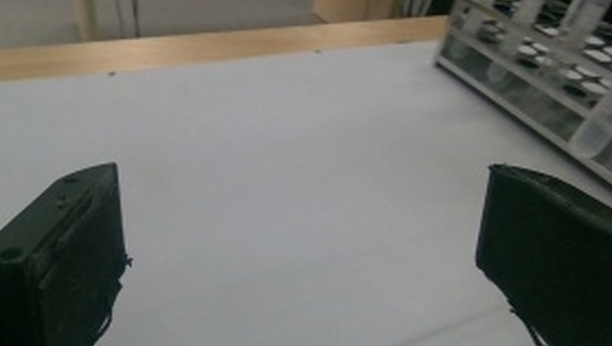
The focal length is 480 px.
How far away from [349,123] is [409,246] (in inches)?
5.06

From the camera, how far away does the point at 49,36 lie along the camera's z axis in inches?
73.09

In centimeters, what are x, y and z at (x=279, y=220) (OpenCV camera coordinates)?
(-1.7, 2.8, 28.6)

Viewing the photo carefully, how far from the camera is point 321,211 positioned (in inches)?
11.77

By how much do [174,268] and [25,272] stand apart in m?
0.190

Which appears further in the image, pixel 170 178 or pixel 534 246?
pixel 170 178

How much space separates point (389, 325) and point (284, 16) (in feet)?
7.517

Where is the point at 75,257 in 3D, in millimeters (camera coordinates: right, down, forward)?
(-36, 13, 71)

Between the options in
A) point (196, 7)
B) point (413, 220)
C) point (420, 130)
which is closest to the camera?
point (413, 220)

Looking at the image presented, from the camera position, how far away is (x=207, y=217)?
0.275 metres

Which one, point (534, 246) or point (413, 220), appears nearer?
point (534, 246)

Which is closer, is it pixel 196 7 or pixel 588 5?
pixel 588 5

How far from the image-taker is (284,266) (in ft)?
0.849

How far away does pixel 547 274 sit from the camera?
8.8 cm

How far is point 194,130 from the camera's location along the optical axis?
1.117ft

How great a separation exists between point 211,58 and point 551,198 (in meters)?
0.427

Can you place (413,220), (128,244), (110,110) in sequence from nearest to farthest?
(128,244), (413,220), (110,110)

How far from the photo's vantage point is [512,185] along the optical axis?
97mm

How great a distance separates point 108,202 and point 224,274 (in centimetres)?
17.0

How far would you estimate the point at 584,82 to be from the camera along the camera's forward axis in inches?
14.92

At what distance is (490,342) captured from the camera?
0.247 metres

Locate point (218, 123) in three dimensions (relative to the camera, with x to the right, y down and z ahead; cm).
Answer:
(-6.6, -3.7, 35.2)
